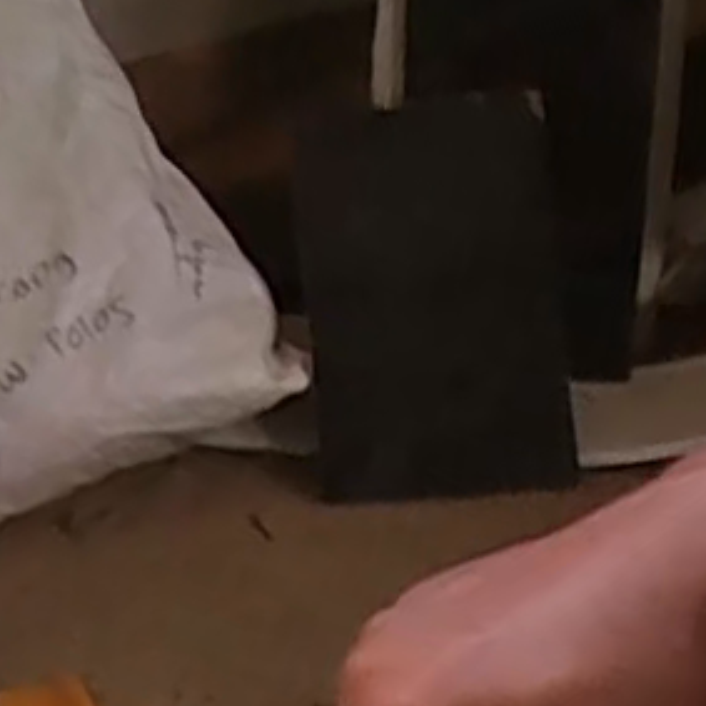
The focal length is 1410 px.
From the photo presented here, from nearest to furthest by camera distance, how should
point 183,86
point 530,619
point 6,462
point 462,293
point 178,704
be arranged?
point 530,619 < point 178,704 < point 6,462 < point 183,86 < point 462,293

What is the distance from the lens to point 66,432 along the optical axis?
110.6 cm

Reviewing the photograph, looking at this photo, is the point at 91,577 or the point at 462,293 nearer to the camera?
the point at 91,577

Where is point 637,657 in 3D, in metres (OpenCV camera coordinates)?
(0.061, 0.065, 0.308)

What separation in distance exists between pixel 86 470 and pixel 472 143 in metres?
0.481

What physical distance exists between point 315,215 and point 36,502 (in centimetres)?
44.6

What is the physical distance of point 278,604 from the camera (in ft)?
3.432

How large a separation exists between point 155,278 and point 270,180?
0.270 metres

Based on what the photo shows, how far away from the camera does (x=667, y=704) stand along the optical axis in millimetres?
306

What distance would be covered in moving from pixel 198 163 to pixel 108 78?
181mm

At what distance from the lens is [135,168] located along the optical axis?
1190 mm

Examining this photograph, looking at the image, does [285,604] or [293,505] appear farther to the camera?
[293,505]

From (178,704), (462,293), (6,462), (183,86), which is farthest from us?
(462,293)

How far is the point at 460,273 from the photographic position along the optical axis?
1447 mm

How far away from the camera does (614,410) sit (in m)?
1.216

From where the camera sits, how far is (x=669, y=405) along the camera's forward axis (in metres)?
1.219

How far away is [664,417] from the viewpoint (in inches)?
47.84

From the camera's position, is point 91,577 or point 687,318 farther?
point 687,318

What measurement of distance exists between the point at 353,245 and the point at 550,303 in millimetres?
207

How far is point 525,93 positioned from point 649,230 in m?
0.208

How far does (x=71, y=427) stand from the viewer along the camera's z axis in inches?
43.43

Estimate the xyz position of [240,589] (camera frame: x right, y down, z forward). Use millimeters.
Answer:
(-86, 181, 1068)

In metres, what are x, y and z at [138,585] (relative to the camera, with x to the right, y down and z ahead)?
(-0.166, 0.180, 1.076)
